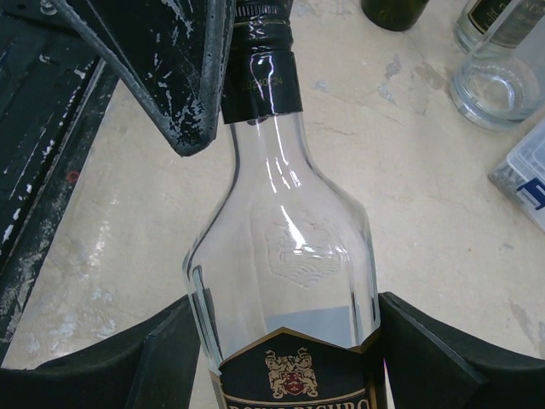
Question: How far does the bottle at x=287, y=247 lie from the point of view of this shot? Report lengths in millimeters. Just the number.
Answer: 117

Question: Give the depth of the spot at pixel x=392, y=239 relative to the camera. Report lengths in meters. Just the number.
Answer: 0.308

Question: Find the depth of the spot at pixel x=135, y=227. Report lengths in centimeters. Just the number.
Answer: 27.9

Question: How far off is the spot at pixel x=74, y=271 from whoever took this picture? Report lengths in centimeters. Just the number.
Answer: 25.9

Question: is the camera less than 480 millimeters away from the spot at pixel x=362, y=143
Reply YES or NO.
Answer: YES

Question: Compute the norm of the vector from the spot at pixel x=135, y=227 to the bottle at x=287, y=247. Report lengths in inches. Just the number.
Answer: 7.6

